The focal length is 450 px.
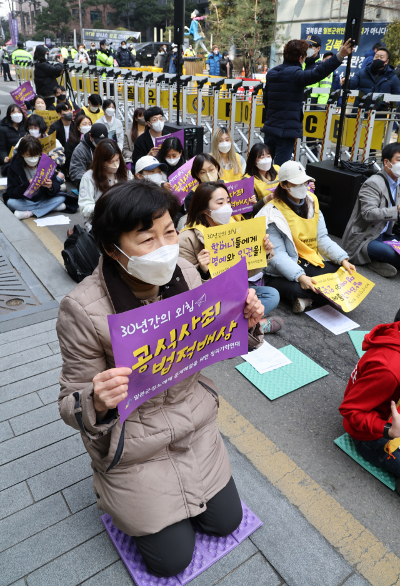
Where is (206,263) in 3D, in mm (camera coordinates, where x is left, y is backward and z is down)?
(-48, -3328, -221)

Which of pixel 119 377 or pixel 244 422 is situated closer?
pixel 119 377

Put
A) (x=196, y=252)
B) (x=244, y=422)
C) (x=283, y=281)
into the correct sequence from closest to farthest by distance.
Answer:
(x=244, y=422) < (x=196, y=252) < (x=283, y=281)

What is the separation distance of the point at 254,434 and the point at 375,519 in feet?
2.63

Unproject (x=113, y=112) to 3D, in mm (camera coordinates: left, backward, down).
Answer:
(1655, -8633, -3466)

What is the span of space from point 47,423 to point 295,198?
2.88 m

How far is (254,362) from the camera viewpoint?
3.50m

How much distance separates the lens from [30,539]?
6.86ft

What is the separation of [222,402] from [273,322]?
3.45ft

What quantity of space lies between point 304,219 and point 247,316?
249cm

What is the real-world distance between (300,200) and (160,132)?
358cm

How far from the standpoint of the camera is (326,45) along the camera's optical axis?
19625 millimetres

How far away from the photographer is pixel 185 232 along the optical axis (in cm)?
352

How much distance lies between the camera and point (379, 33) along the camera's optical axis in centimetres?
1738

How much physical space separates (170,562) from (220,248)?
2.14 meters

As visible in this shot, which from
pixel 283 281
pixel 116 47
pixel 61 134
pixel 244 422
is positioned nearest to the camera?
pixel 244 422

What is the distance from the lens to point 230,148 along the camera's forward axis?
5.96 metres

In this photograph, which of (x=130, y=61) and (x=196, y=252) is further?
(x=130, y=61)

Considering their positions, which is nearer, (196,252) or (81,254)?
(196,252)

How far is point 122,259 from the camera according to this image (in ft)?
6.03

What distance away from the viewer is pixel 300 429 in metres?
2.87

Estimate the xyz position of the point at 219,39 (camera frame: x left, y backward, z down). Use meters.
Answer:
(-1.27, -29.12, -16.41)

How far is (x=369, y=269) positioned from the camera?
5.28 metres
